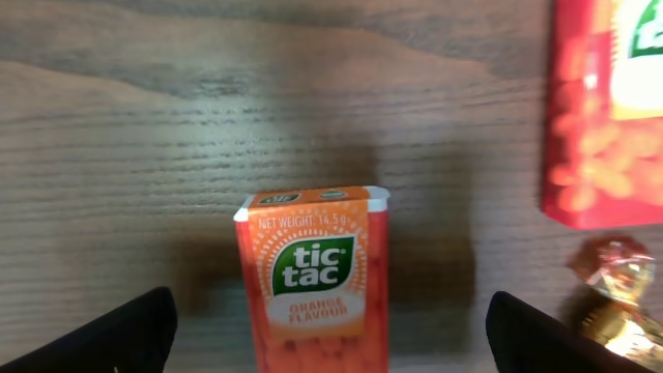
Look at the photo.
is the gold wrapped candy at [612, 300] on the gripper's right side yes
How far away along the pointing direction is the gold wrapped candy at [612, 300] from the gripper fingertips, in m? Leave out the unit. 0.008
